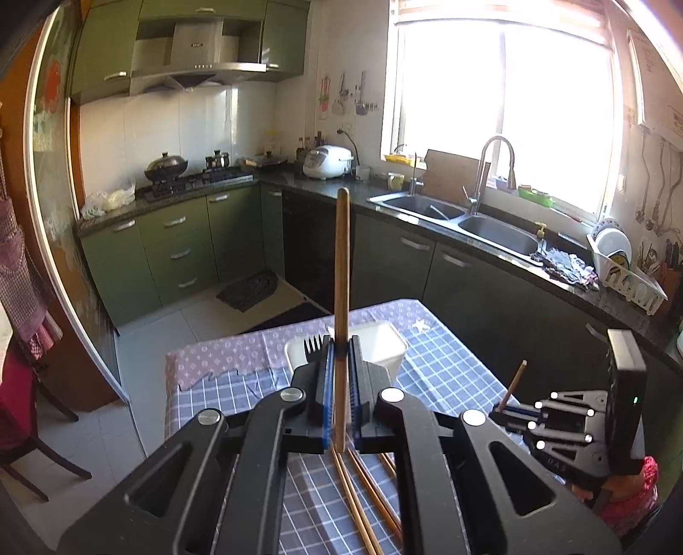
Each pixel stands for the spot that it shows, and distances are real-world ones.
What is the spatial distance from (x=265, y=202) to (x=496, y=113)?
1566mm

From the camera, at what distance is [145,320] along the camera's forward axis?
145.4cm

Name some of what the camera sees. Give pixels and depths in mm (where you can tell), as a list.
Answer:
- sink (491, 231): 1083 mm
- wooden chopstick (342, 265)

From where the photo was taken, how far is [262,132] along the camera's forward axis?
202.9cm

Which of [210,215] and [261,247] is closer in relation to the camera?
[210,215]

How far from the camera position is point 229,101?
1.672 metres

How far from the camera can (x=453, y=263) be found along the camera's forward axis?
2.919ft

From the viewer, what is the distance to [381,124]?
58.16 inches

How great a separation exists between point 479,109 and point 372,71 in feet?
2.441

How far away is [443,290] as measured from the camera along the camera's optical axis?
0.962 metres

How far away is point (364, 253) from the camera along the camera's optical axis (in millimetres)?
1215

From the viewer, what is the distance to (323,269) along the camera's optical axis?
4.913 feet

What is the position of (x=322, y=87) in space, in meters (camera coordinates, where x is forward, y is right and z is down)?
(1.639, -0.130, -1.492)

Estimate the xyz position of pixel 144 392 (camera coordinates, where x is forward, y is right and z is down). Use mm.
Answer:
(1034, -1050, 607)

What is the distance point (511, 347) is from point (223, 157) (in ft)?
6.686

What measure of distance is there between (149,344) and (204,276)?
626 millimetres

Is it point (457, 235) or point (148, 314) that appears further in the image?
point (148, 314)

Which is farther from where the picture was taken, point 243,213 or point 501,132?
point 243,213
